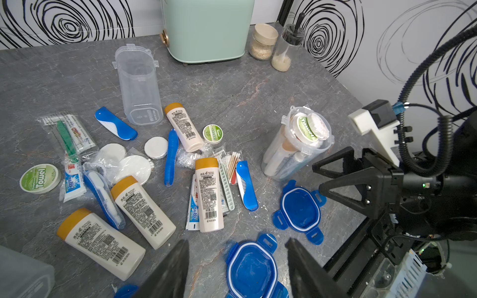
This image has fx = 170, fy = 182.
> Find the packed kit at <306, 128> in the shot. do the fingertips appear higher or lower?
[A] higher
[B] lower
B
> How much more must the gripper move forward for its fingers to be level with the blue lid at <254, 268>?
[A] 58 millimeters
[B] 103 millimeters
B
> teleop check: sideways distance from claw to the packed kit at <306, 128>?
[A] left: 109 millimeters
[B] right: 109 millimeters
B
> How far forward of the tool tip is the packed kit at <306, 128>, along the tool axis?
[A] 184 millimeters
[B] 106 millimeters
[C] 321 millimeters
A
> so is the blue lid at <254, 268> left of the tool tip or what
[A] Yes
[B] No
B
